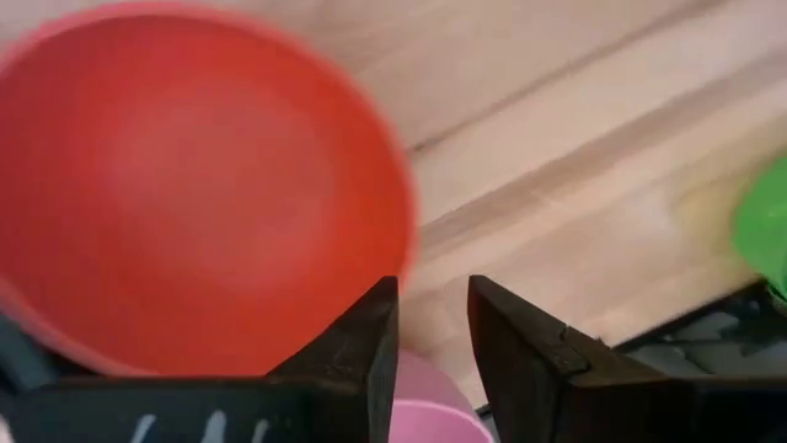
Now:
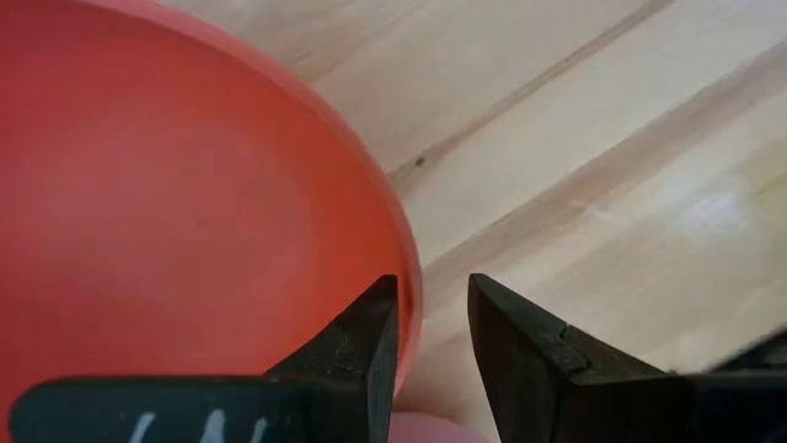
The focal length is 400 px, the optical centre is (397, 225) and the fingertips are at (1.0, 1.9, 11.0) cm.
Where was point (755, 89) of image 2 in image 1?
[683, 118]
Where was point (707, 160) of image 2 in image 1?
[640, 170]
